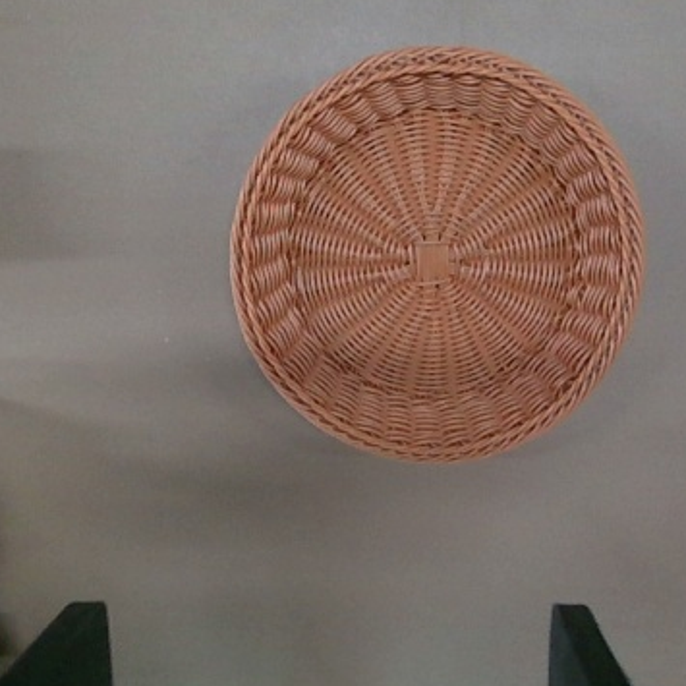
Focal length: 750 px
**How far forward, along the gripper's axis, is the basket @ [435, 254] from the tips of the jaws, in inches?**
16.7 in

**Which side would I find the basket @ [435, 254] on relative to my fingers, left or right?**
Right

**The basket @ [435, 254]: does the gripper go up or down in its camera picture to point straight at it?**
Up

